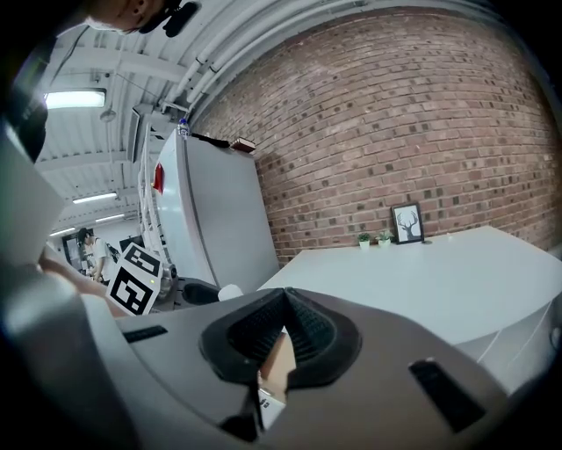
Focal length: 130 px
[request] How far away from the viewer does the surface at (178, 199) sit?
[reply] Roughly 463 millimeters
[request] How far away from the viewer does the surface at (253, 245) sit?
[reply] Roughly 783 millimeters
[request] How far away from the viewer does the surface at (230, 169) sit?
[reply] Roughly 701 millimeters
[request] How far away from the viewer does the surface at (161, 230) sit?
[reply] Roughly 730 millimeters
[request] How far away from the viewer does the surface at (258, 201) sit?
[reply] Roughly 885 millimeters
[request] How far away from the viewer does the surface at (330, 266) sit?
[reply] Roughly 589 millimeters
